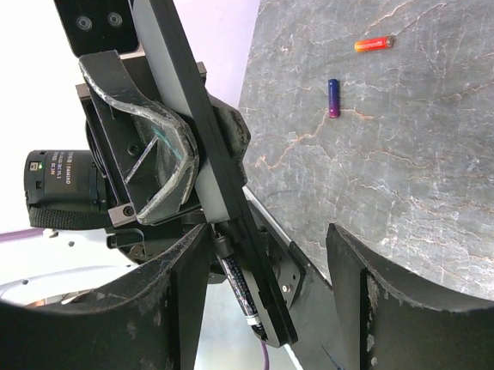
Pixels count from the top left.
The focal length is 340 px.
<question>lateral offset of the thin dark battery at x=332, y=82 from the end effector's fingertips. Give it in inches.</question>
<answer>Estimate: 2.8 in right.</answer>
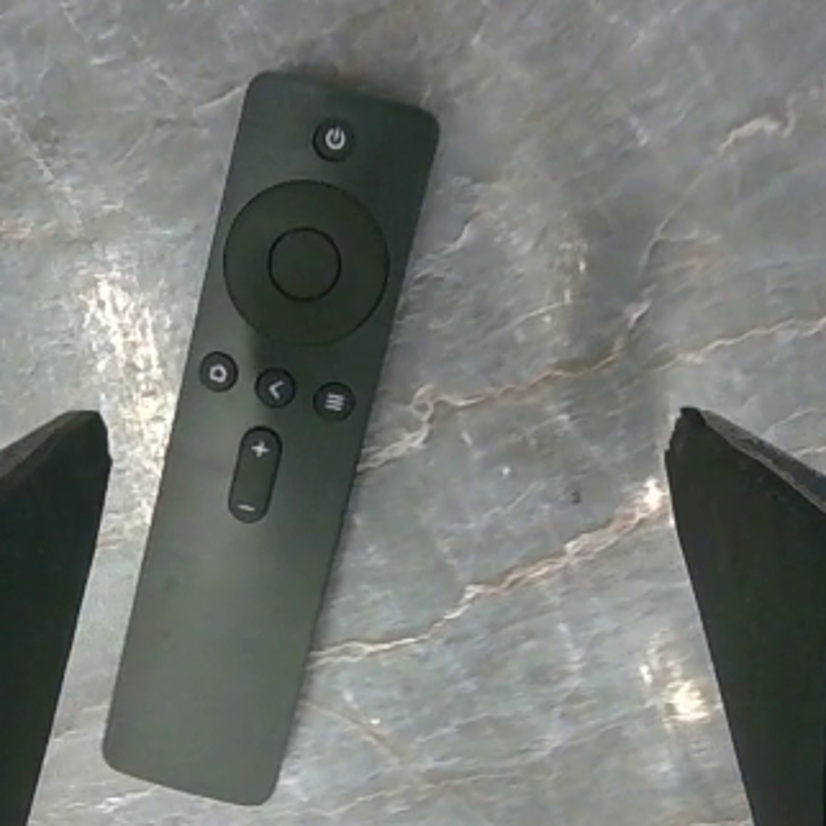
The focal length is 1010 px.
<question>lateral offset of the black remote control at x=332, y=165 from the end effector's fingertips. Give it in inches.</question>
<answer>Estimate: 0.4 in left.</answer>
